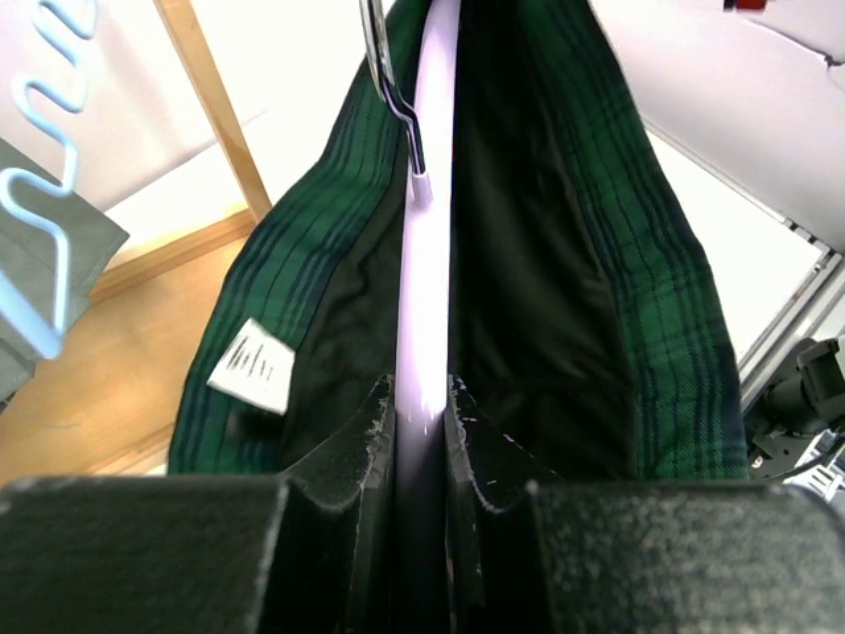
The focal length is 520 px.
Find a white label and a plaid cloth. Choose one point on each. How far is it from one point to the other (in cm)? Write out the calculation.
White label: pixel (254, 370), depth ≈ 21.2 cm
Plaid cloth: pixel (650, 251), depth ≈ 23.3 cm
Offset across the image ≈ 18.1 cm
Depth offset = 23.3 - 21.2 = 2.1 cm
Distance = √(offset across the image² + depth offset²) = √(18.1² + 2.1²) = 18.2 cm
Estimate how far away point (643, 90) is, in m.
0.824
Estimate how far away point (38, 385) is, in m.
0.586
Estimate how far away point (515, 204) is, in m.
0.256
